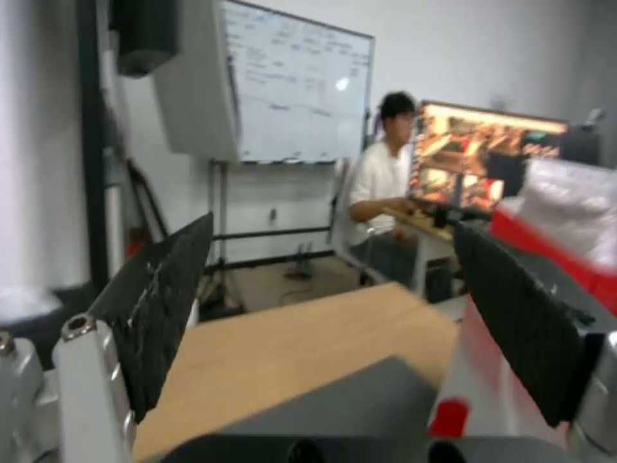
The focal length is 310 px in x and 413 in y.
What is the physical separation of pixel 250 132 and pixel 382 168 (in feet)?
4.051

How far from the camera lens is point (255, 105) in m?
2.751

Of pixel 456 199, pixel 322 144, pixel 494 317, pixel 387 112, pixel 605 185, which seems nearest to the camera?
pixel 494 317

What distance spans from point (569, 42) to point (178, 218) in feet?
18.531

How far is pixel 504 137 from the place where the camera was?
1.422 m

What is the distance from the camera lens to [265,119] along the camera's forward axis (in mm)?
2833

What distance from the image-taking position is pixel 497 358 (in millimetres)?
361

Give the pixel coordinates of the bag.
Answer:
(553, 244)

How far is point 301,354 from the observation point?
0.634 m

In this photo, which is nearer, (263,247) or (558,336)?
(558,336)

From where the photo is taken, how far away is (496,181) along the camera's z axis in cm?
141.9

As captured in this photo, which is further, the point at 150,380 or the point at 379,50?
the point at 379,50

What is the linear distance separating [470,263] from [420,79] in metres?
3.899

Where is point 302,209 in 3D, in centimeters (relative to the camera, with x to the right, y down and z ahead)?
(-6.0, -18.3, 344.3)

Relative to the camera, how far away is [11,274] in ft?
1.691

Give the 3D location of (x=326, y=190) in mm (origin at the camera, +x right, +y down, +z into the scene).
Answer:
(214, -356, 3534)

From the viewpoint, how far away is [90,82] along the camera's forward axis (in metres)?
0.625

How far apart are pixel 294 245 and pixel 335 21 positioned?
1743 mm
